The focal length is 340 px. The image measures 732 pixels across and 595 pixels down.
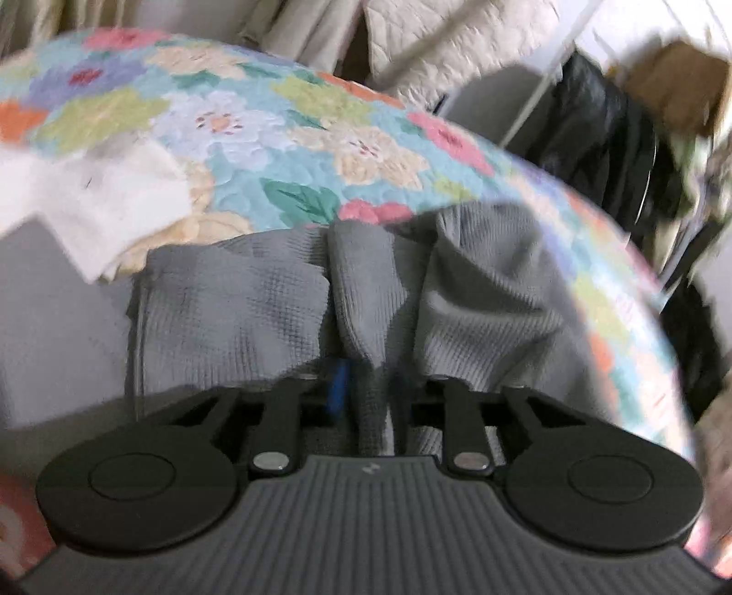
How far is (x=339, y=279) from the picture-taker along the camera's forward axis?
15.5 cm

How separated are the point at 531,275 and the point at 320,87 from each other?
39.0 centimetres

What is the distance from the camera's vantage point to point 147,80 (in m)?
0.26

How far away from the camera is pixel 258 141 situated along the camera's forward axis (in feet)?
0.83

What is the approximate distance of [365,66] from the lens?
0.68 m

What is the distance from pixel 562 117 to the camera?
2.690 feet

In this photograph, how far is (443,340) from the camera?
0.480ft

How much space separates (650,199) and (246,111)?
1603 mm

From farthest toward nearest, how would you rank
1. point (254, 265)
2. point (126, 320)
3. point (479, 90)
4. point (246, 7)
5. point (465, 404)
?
point (479, 90) → point (246, 7) → point (254, 265) → point (126, 320) → point (465, 404)

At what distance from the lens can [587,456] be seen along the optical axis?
54 mm

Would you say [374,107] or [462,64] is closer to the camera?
[374,107]

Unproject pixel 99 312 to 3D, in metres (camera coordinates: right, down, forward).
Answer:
(-0.107, 0.010, 0.106)

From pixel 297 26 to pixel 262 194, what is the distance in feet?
2.10

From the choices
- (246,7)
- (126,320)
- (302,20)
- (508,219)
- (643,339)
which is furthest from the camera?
(246,7)

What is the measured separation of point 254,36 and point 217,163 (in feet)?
2.53

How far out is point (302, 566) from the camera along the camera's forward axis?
0.124 feet

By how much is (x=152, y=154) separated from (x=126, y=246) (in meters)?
0.07

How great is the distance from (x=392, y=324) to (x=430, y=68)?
2.227 ft

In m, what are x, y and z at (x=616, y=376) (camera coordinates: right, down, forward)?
(0.242, 0.086, 0.262)

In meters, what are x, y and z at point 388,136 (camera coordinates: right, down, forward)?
(0.024, -0.176, 0.371)

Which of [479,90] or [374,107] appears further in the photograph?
[479,90]

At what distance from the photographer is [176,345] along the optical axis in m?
0.11
